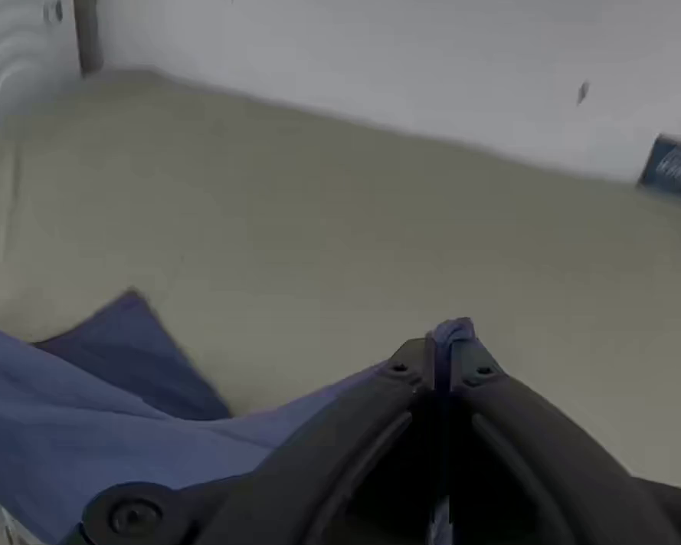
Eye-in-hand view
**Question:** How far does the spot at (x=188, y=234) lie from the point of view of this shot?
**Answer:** 74.0 cm

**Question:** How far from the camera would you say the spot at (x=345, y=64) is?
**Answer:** 100.6 cm

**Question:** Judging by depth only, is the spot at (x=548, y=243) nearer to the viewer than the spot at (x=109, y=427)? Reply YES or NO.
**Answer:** NO

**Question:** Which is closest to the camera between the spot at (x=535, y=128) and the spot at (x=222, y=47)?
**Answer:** the spot at (x=535, y=128)

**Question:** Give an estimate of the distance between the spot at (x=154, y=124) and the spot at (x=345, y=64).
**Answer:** 52.5 cm

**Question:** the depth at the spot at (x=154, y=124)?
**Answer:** 104.7 cm

